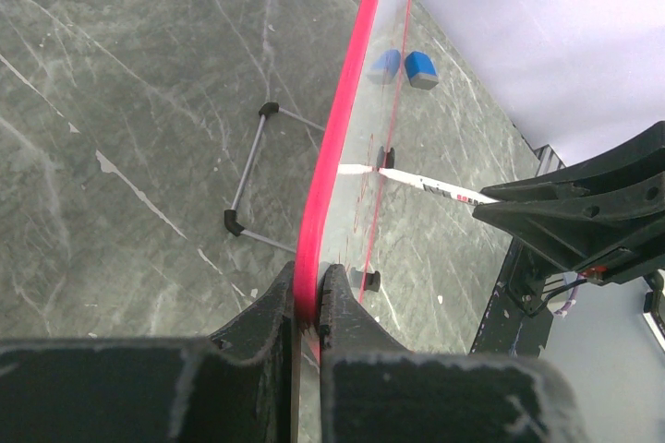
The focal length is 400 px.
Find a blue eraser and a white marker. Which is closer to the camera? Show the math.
Blue eraser: pixel (420, 69), depth: about 58.1 cm
White marker: pixel (434, 186), depth: about 29.7 cm
Comparison: 29.7 < 58.1
Closer to the camera: white marker
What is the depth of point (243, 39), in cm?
43.4
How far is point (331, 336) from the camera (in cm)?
8.1
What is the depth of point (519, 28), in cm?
68.2
